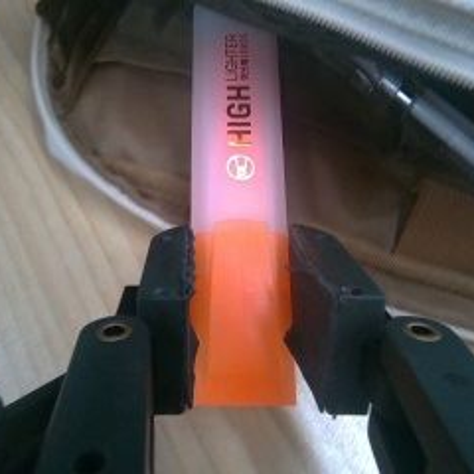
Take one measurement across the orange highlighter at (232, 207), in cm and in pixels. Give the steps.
Physical span ≈ 2.0 cm
Endpoints: (192, 209), (285, 205)
Span in pixels = sqrt((285 - 192)^2 + (209 - 205)^2) = 93 px
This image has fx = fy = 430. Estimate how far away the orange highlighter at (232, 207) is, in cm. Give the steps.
Depth = focal length * physical span / span in pixels = 430 * 2.0 / 93 = 9.2 cm
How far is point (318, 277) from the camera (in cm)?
7.5
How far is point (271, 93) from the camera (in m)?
0.103
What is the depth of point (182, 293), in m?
0.071
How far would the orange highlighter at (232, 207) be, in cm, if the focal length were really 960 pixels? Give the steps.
Depth = focal length * physical span / span in pixels = 960 * 2.0 / 93 = 20.6 cm
